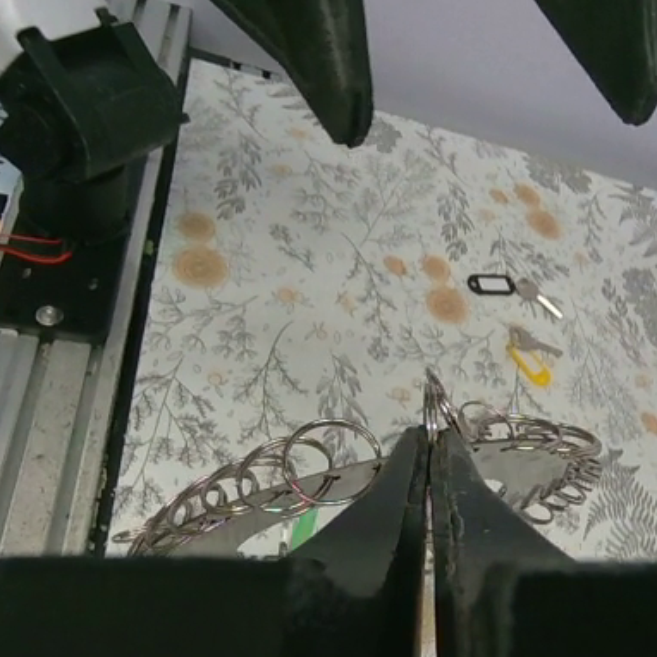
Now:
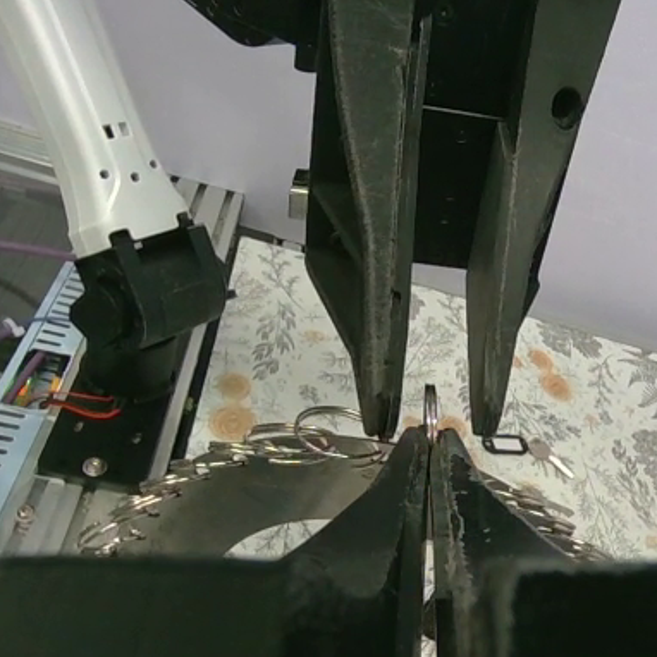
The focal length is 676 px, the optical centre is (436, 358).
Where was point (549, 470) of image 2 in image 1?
[537, 310]
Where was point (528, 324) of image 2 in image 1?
[514, 157]
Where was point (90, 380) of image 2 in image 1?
[33, 221]
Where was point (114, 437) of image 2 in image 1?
[68, 283]
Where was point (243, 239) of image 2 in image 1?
[195, 62]
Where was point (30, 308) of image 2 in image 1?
out of view
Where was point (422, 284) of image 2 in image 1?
[398, 114]
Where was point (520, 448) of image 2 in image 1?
[507, 288]
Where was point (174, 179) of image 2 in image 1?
out of view
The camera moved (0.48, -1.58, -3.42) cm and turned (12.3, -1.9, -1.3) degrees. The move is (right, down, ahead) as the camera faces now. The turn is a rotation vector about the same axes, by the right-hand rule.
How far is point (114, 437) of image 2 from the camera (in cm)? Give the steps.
In image 1: (68, 283)
Lens distortion: small
Without the rotation = (68, 283) rotated by (-12.3, 1.9, 1.3) degrees = (97, 421)
Disparity in x = 97 - 114 = -17 px
Pixels from centre = 97 - 436 = -339 px
Depth = (focal length * move right - pixels from centre * move ahead) / disparity = (676 * 0.48 - (-339) * (-3.42)) / (-17) = (324.48 - 1159.38) / (-17) = -834.9 / (-17) = 49.1 cm
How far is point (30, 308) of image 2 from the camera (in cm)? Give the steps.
In image 1: out of view, so can't triangulate
Estimated depth: about 55.1 cm
